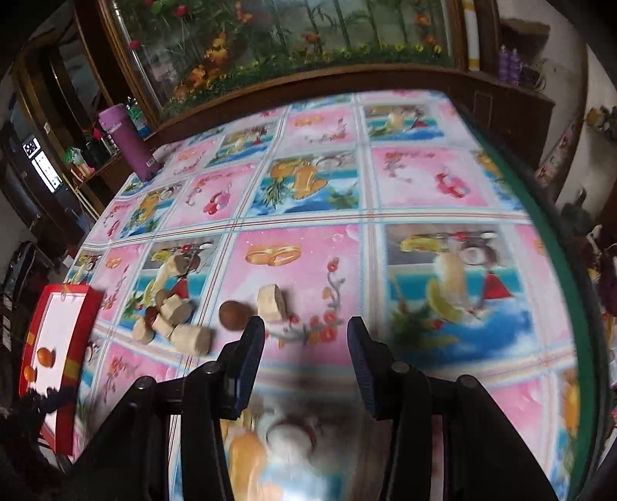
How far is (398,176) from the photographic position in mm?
241

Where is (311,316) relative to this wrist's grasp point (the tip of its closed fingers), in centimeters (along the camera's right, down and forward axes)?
(0.3, 0.5, 4.0)

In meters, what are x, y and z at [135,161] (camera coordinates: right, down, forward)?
(-0.397, -0.230, 0.412)

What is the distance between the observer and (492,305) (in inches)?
5.32

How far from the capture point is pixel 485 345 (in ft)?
0.40

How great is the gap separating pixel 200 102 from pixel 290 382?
1414 mm

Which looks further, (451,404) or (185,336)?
(185,336)

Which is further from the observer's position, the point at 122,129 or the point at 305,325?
the point at 122,129

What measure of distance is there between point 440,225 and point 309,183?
0.500 feet

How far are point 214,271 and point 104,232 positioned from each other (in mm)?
379

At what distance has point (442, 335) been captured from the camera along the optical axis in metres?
0.14

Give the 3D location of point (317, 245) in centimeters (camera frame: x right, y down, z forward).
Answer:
(1.0, -1.3, 20.7)

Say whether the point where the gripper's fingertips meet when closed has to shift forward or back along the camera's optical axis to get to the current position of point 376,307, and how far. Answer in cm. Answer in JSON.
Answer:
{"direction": "forward", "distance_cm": 3.2}

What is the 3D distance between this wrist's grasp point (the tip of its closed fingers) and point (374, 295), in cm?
6.3

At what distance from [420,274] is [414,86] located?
1.16 m

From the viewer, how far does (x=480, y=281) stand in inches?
5.87

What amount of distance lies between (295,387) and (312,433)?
0.111ft

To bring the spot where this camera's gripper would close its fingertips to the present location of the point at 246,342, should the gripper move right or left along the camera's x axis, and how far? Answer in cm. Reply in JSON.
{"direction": "left", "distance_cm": 2.7}

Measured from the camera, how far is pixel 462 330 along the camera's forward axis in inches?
5.24

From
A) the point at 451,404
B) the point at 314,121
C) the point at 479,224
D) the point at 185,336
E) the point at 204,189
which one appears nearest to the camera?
the point at 451,404

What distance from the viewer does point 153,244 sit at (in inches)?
10.87

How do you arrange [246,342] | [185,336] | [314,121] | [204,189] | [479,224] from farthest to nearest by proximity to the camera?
[314,121] → [204,189] → [479,224] → [185,336] → [246,342]

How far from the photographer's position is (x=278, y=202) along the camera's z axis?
10.09 inches

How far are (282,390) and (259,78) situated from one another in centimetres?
132.5

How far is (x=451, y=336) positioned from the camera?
0.13m

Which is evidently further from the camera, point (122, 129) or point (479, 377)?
point (122, 129)

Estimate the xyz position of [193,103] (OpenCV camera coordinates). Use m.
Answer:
(-0.637, -0.884, 1.015)
